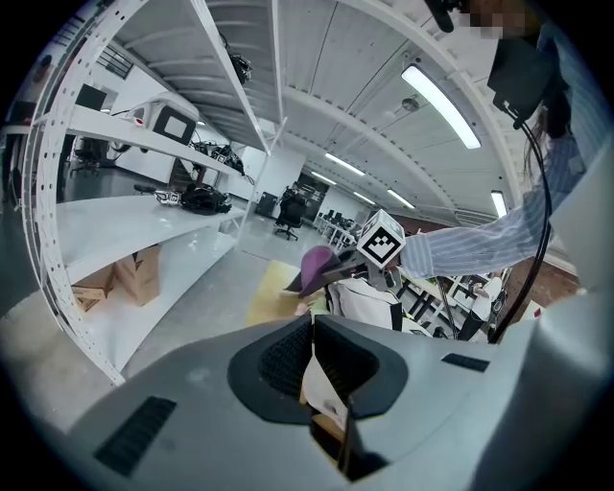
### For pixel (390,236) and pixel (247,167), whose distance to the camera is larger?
pixel (247,167)

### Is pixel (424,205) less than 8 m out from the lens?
yep

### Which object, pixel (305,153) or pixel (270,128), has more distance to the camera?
pixel (305,153)

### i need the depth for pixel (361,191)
5.4 m

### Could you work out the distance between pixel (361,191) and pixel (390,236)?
5.8 m

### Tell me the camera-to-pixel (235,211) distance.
1.5 m

